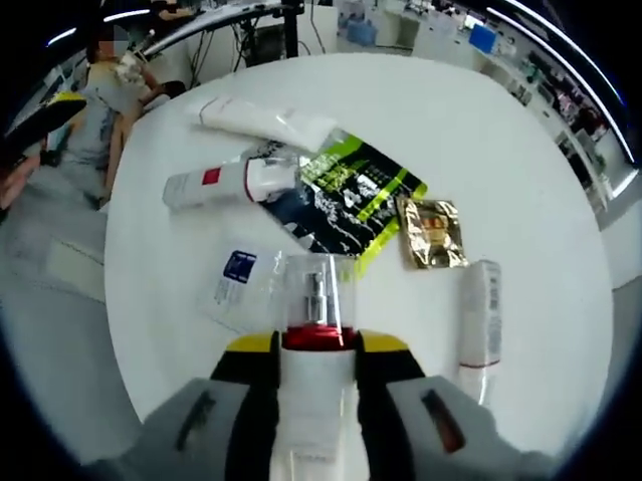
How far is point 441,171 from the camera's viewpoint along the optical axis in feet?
0.617

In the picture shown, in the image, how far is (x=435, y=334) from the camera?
131 mm

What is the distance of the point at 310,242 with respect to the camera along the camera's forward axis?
15.4 centimetres

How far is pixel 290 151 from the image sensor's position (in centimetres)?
18.2

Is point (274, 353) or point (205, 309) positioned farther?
point (205, 309)

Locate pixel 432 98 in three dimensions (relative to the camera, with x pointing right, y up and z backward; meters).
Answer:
(0.184, 0.232, -0.252)

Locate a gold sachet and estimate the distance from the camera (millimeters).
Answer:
(432,231), 158 millimeters

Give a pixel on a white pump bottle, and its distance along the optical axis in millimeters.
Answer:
(316,376), 82 millimeters

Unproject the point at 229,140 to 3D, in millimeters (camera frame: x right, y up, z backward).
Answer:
(-100, 110, -197)

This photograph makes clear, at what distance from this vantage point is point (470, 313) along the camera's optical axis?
0.403 feet

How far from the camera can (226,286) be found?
140 millimetres

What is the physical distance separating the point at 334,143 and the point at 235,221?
4.59 inches

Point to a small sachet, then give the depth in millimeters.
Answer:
(236, 278), 142 millimeters

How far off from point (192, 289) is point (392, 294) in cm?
15.1

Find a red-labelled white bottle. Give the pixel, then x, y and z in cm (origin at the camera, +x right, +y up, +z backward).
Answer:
[226,183], at (-6.9, 4.2, -14.0)

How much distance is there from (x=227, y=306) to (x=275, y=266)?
0.152 ft

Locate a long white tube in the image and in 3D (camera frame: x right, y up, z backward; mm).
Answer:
(263,117), at (-57, 122, -179)

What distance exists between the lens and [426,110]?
23.3cm

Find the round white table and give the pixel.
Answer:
[523,180]

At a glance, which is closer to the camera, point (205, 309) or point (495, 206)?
point (205, 309)

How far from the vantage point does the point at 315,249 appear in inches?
5.97

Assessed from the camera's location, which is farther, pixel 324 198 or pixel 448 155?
pixel 448 155

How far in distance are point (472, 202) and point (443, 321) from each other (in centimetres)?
12.7
